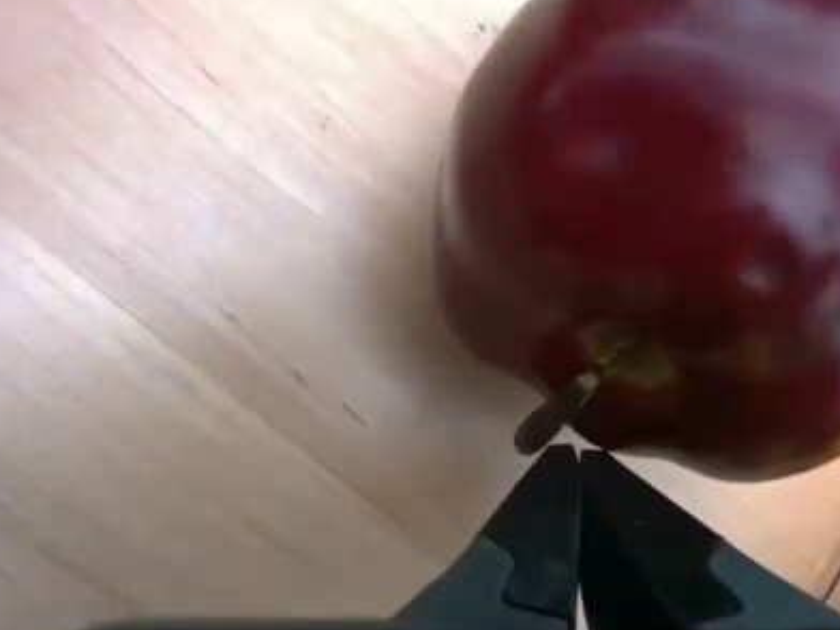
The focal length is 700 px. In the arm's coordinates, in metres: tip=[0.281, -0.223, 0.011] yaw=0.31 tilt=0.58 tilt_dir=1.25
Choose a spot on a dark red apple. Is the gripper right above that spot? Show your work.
Dark red apple: pixel (708, 202)
Going straight down, the gripper lands at: (536, 463)
Offset right in the picture: about -0.002 m
Offset up in the picture: about 0.032 m
Picture right, in the arm's axes = (cos(yaw), sin(yaw)) = (cos(0.31), sin(0.31)) = (0.952, 0.305)
Picture up, in the arm's axes = (-sin(yaw), cos(yaw)) = (-0.305, 0.952)
Move = offset right * picture right + offset up * picture up = -0.002 * (0.952, 0.305) + 0.032 * (-0.305, 0.952) = (-0.012, 0.030) m
Target = tip + move = (0.281, -0.223) + (-0.012, 0.030) = (0.269, -0.193) m
Length of the move = sqrt((-0.012)^2 + 0.030^2) = 0.032 m
Lined up (within 0.02 m)? 0.032 >= 0.02, so no
